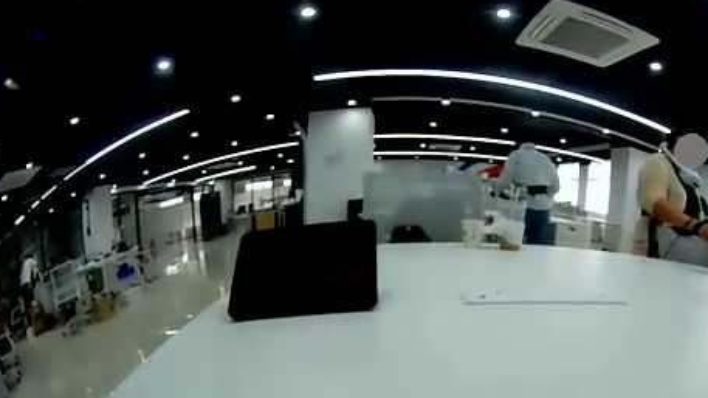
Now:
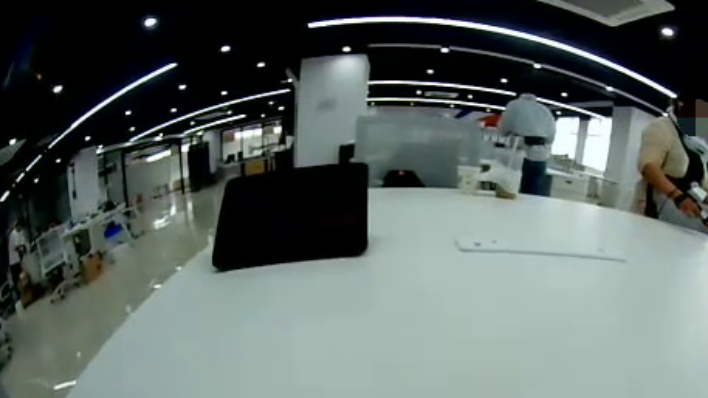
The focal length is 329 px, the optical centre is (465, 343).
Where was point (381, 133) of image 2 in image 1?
[388, 188]
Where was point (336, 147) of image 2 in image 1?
[345, 202]
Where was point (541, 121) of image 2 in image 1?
[542, 169]
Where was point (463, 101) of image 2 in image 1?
[466, 153]
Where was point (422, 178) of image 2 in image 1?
[428, 233]
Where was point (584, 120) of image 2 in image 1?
[584, 164]
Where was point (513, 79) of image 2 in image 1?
[513, 128]
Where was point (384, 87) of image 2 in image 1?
[390, 141]
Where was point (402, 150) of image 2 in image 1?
[408, 205]
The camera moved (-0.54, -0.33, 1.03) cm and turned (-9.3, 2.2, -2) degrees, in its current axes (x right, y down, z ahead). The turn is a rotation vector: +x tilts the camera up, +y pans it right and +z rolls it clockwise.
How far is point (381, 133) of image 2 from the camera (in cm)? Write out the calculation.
In image 1: (388, 188)
Lens distortion: too large to triangulate
Depth by eye ≈ 96.0 cm
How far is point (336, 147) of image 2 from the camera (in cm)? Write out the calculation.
In image 1: (345, 202)
Lens distortion: too large to triangulate
Depth by eye ≈ 377.1 cm
